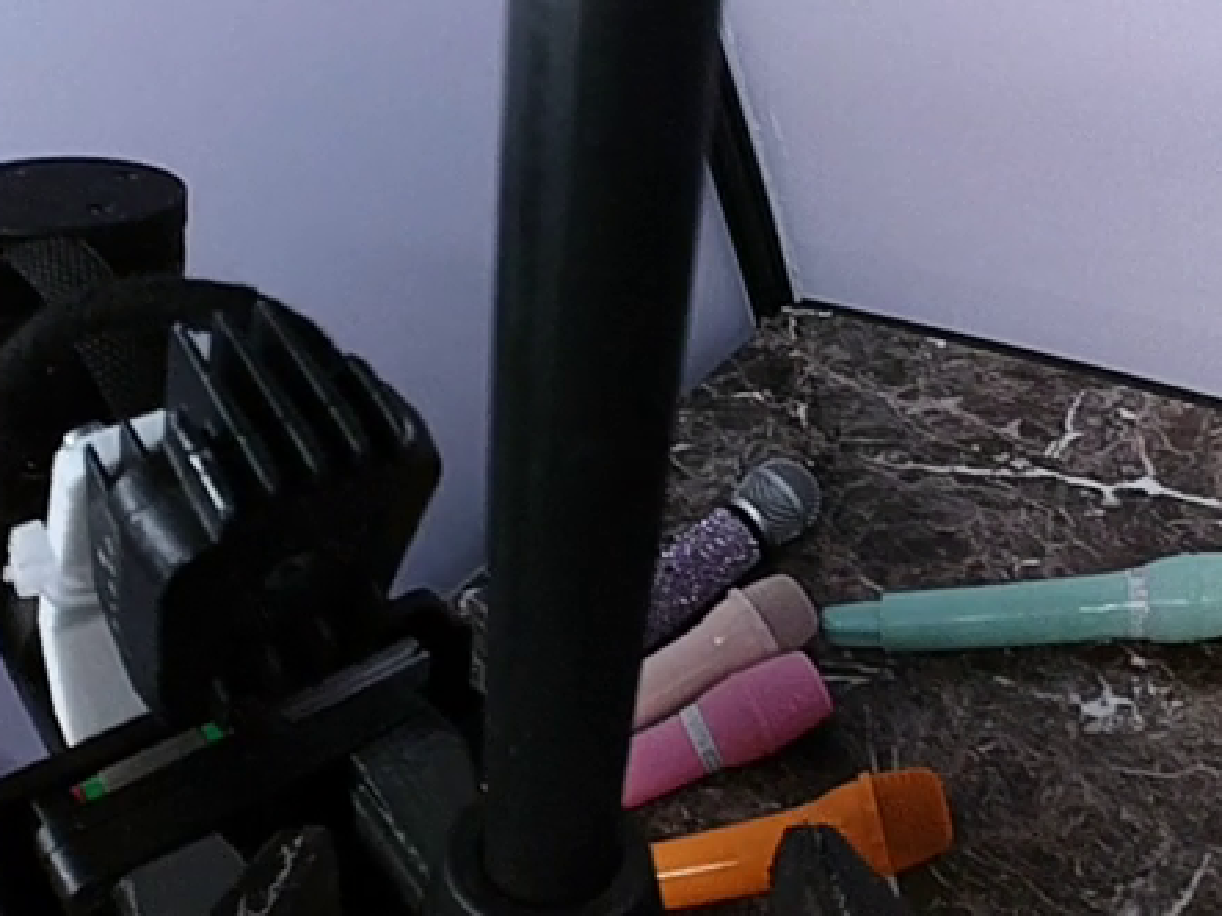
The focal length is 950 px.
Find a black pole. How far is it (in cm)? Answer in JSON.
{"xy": [542, 914], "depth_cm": 7.1}
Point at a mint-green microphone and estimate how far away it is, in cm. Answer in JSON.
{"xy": [1198, 597], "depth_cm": 37.4}
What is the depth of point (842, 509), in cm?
57.2
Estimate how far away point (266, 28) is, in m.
0.52
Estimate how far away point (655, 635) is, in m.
0.51
